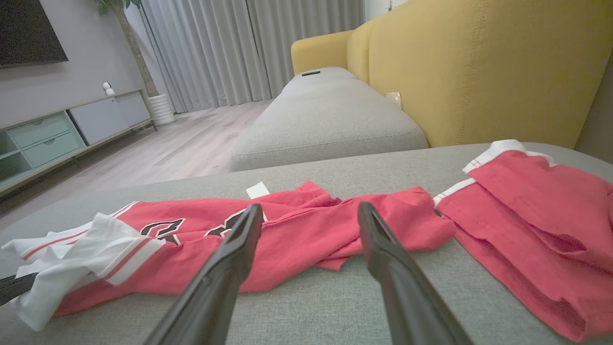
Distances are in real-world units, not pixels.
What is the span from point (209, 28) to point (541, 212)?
13.384ft

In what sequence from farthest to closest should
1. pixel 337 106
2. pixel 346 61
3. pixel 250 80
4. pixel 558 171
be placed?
pixel 250 80, pixel 346 61, pixel 337 106, pixel 558 171

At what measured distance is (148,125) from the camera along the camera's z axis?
3.04 m

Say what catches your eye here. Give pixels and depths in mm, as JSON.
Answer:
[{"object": "low cabinet", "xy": [58, 134], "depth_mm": 1732}, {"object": "yellow sofa backrest", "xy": [479, 72], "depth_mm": 459}]

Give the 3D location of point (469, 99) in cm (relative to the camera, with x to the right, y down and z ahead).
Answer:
(34.6, -19.5, 49.3)

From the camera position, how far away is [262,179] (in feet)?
1.24

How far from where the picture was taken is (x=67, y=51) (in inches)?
84.11

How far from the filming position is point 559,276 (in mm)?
144

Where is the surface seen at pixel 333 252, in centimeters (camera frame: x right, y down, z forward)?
(2.2, 5.1, 19.7)

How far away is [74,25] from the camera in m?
2.22

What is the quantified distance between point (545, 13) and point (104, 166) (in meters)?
2.63

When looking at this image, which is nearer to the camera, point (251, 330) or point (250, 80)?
point (251, 330)

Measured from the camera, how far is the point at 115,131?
2239 millimetres

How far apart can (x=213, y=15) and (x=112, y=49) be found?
132.2cm

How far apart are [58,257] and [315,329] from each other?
8.31 inches

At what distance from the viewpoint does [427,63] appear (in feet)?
1.99

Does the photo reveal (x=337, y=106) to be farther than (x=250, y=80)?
No

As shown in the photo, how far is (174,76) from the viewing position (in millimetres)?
3542
